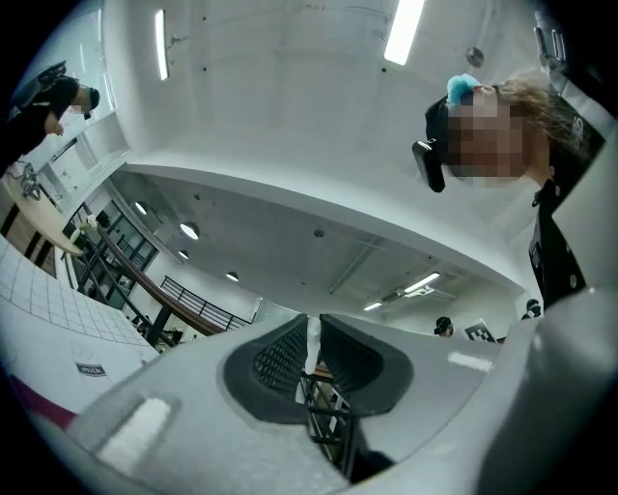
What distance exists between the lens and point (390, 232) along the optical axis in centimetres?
126.7

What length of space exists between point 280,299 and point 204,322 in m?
5.146

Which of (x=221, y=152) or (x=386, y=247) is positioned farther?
(x=386, y=247)

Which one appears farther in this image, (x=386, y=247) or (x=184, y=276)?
(x=184, y=276)

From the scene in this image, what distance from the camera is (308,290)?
568.6cm

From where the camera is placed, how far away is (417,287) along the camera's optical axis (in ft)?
10.315

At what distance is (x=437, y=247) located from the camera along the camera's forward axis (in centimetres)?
119.2

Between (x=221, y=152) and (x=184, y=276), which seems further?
(x=184, y=276)

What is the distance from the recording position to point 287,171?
4.782 feet

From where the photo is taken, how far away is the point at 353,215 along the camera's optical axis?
1.253 m

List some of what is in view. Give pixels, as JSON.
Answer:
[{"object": "thin white straw", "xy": [312, 341]}]

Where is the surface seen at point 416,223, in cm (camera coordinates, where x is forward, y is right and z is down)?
(126.8, 105.1, -20.8)

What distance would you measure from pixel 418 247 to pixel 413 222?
249 millimetres

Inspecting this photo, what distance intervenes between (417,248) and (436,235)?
0.253 m

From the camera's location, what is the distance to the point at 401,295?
11.762ft

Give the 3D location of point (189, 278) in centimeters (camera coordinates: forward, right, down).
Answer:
(526.3, -533.3, 150.8)

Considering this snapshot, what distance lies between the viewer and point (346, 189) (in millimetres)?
1422

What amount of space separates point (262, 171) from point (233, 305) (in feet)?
18.177
